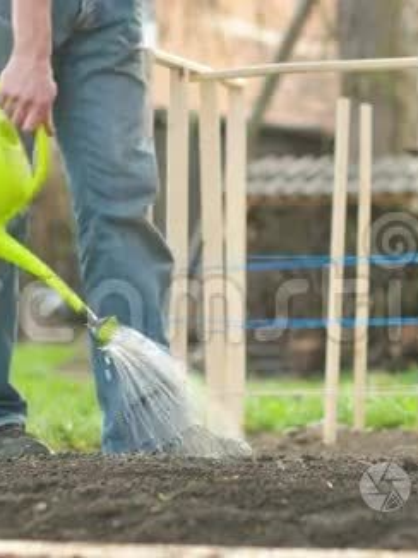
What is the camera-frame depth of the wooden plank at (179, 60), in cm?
879.7
